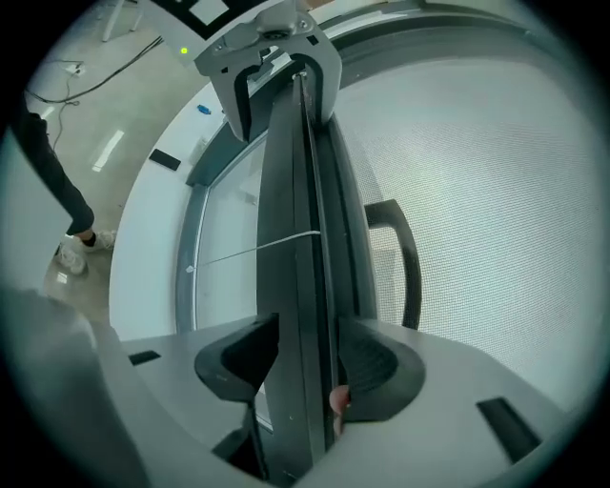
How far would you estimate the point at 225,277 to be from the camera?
0.44 m

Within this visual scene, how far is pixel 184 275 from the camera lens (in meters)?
0.51

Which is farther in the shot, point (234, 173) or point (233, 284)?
point (234, 173)

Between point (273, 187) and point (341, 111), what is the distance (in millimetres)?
249

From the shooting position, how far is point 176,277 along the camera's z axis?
1.618 feet

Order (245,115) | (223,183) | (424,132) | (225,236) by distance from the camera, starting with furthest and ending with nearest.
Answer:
1. (223,183)
2. (225,236)
3. (424,132)
4. (245,115)

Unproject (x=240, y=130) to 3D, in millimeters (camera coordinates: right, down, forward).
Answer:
(-78, -132, 132)

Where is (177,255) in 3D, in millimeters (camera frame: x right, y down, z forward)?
(-590, 51, 519)

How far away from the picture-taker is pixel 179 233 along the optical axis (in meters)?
0.55

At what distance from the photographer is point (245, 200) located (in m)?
0.45

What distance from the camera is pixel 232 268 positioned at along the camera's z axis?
1.398ft

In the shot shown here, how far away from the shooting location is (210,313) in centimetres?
46.1

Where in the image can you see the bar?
(295, 191)

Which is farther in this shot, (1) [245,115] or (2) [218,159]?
(2) [218,159]

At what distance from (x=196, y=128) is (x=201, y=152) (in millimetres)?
261

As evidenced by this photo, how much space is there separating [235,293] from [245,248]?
0.460 feet

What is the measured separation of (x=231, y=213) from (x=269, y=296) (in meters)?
0.45

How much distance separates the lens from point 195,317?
50.0 centimetres
